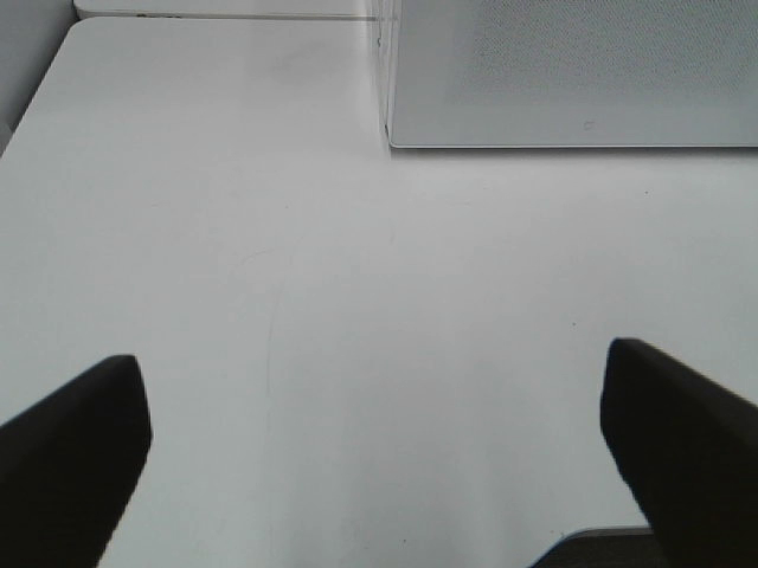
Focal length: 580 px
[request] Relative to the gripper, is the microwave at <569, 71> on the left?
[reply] Nope.
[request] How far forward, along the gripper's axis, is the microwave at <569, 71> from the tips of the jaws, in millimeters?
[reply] About 389 millimeters.
